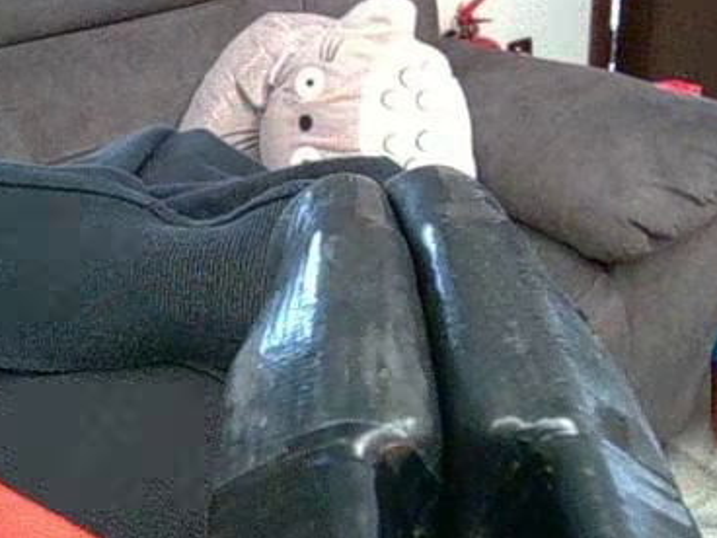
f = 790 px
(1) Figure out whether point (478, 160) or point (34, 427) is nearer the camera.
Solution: Point (34, 427).
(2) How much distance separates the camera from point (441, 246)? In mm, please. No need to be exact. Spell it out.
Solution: Seventy-four millimetres.
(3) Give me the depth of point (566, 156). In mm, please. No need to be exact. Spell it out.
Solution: One thousand one millimetres.
